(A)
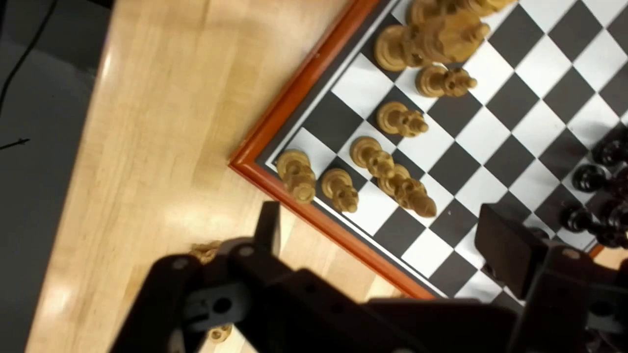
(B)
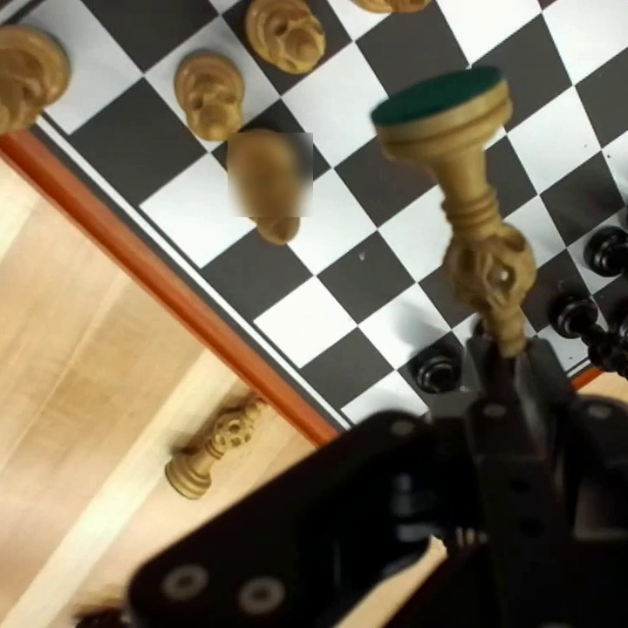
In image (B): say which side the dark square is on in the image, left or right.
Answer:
left
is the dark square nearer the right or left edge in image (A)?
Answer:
right
